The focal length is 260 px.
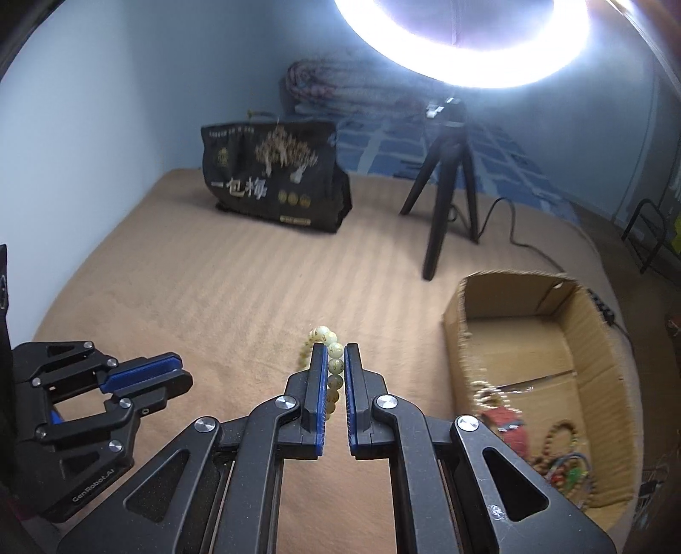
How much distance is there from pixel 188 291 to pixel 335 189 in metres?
0.220

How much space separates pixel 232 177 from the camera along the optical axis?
1.152 ft

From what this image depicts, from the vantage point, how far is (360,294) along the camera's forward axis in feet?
0.905

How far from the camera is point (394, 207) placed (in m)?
0.389

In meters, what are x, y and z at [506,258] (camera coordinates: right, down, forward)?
(0.241, -0.035, 0.310)

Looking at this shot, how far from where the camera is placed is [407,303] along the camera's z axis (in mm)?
266

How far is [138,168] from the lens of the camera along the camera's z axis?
1.403 feet

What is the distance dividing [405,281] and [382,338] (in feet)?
0.259

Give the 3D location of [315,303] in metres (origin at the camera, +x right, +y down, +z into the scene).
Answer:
(-0.020, 0.021, 0.269)

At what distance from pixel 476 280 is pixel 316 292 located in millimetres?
160

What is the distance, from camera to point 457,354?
18.2 cm

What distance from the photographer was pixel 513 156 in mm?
667

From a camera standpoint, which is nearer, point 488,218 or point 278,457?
point 278,457

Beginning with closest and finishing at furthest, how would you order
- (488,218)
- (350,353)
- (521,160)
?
1. (350,353)
2. (488,218)
3. (521,160)

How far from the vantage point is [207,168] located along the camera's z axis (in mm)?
356

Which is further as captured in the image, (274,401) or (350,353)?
(350,353)

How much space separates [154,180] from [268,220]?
386 mm
